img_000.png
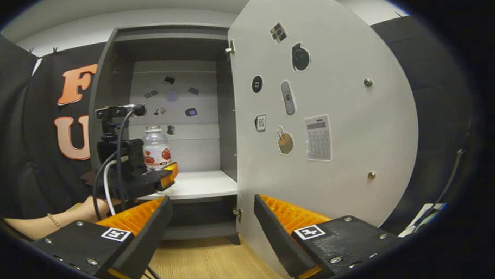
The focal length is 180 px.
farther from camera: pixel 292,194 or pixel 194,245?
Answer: pixel 194,245
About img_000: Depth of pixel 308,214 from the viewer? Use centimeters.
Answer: 10.7
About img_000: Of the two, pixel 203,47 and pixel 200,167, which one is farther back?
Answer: pixel 200,167
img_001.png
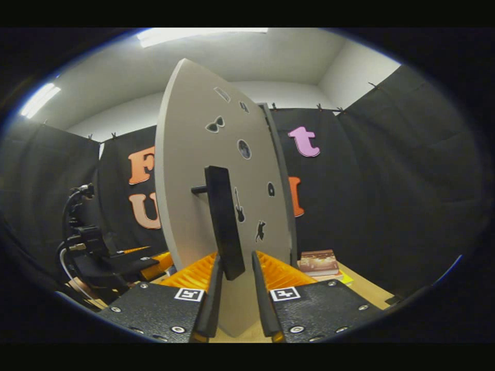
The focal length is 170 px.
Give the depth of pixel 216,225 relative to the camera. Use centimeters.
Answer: 12.2
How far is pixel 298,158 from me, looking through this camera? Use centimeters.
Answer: 93.9
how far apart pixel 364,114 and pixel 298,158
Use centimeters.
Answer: 65.1
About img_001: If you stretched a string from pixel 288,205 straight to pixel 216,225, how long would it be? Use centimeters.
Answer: 23.5
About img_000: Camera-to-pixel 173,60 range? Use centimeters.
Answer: 73.3
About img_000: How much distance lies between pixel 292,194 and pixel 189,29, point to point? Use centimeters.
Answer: 66.0
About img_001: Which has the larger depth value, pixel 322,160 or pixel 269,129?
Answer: pixel 322,160
